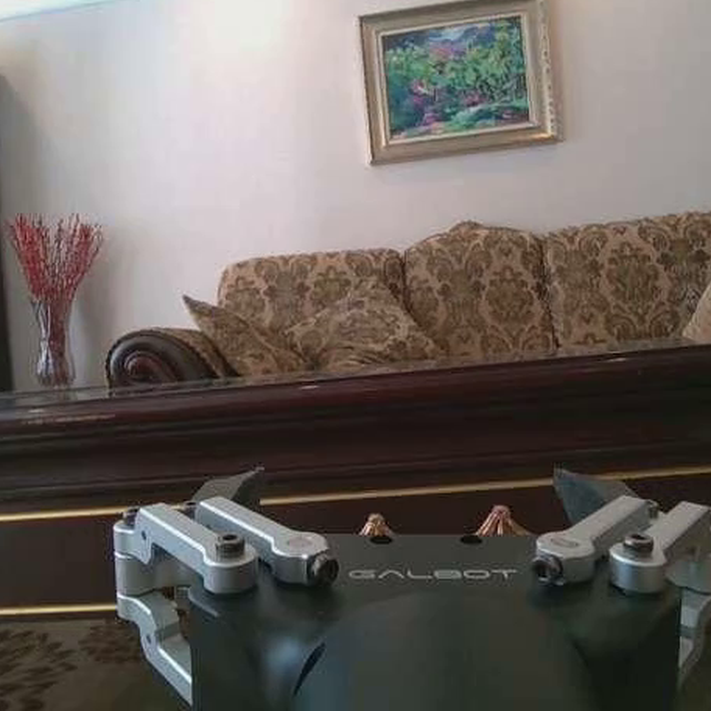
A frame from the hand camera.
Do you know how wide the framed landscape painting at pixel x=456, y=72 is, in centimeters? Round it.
76 centimeters
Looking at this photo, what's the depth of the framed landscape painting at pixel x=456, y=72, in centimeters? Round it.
253 centimeters
